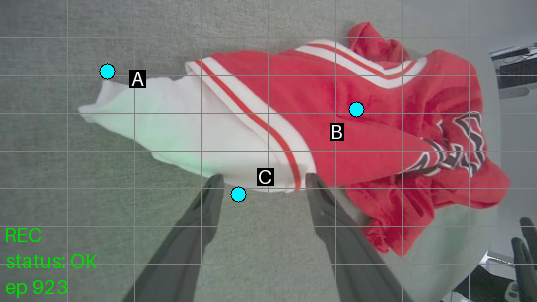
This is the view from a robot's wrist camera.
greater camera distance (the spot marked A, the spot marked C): spot marked C
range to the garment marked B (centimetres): 16.6
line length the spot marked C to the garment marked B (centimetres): 11.5
